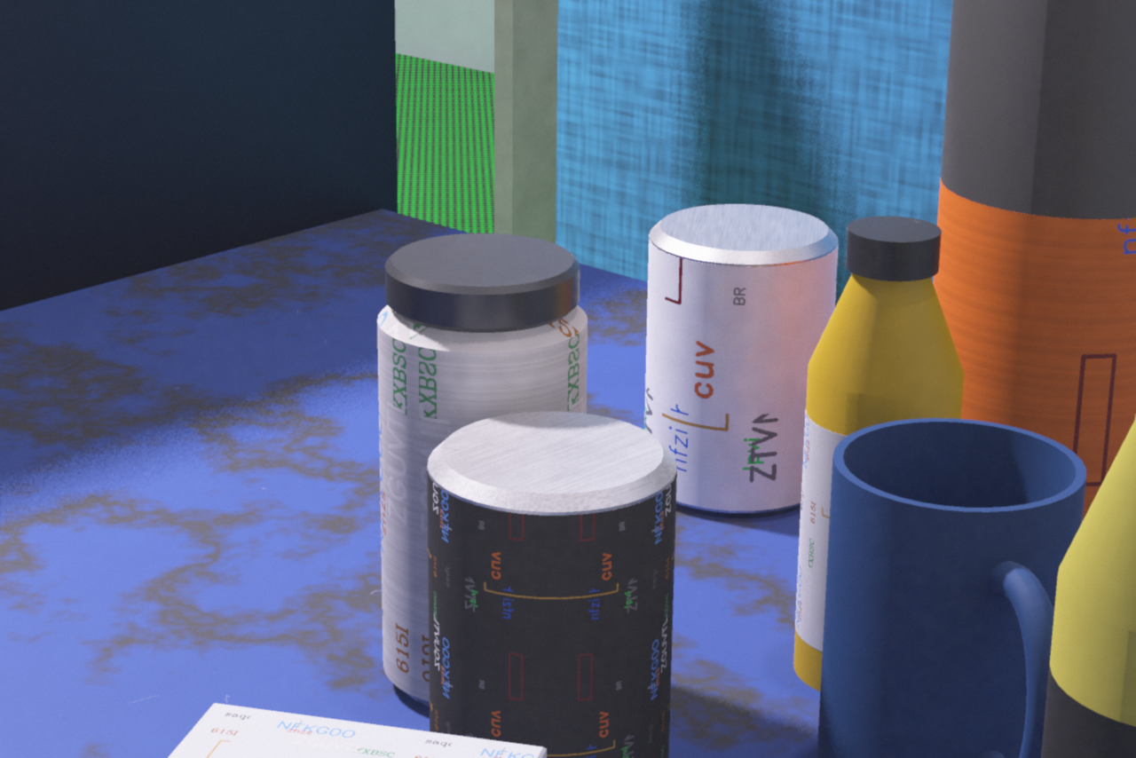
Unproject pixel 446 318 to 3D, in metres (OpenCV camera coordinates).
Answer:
(-0.037, -0.019, 0.728)

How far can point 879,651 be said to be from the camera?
27.21 inches

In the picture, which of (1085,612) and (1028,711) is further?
(1028,711)

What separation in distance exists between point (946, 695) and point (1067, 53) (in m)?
0.22

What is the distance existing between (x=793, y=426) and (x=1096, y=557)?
0.39 meters

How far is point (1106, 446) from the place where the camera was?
807 mm

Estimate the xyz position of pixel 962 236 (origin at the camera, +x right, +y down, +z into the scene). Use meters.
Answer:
(0.134, -0.049, 0.805)

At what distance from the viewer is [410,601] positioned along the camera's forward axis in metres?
0.77

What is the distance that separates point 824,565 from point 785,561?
0.12 meters

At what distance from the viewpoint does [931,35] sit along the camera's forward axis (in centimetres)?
127.0

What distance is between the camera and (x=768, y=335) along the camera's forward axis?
35.58 inches

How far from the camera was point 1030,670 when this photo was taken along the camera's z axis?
0.65 m

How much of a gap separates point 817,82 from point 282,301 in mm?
342

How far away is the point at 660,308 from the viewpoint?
3.018ft

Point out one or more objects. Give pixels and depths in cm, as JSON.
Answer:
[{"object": "can", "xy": [552, 585], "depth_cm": 67.5}]

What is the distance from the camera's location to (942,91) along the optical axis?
1.27 m

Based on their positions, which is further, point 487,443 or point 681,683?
point 681,683

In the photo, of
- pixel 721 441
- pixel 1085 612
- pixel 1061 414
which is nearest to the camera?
pixel 1085 612
